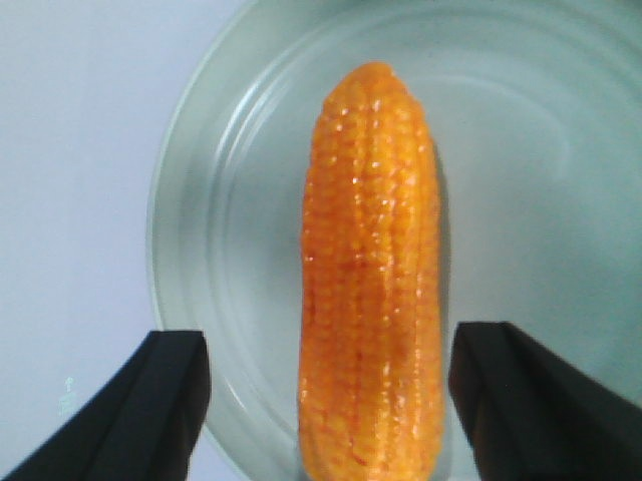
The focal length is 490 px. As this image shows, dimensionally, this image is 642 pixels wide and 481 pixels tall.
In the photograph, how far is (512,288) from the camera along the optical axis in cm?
15.9

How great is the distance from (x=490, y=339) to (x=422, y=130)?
0.060m

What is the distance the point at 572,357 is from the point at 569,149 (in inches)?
2.49

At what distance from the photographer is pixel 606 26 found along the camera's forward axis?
14.1 centimetres

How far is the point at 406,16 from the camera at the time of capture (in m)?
0.164

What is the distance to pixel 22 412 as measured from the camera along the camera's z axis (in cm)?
26.3

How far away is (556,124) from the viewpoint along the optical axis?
15.1 cm

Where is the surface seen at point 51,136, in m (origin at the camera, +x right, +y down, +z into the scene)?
(-0.133, -0.046, 0.248)

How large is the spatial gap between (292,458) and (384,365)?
0.222 feet

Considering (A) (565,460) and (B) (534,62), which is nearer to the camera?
(A) (565,460)

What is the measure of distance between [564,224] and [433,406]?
6.8 centimetres

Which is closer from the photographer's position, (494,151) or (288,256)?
(494,151)

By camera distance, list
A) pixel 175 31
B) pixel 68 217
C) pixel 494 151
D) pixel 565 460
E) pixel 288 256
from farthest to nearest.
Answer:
pixel 68 217, pixel 175 31, pixel 288 256, pixel 494 151, pixel 565 460

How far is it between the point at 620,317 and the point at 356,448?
8.6 centimetres

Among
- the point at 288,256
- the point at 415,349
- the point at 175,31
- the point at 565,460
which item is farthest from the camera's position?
the point at 175,31

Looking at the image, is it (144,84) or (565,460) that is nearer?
(565,460)

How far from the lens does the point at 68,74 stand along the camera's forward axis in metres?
0.242

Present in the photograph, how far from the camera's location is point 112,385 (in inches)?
3.66

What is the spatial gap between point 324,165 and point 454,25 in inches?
2.49

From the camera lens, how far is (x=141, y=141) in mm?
225

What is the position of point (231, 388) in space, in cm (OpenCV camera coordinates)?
(-3.3, 6.1, 18.9)

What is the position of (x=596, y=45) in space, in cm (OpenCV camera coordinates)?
(8.0, -5.3, 14.3)

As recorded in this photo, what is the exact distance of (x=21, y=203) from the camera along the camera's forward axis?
0.847ft
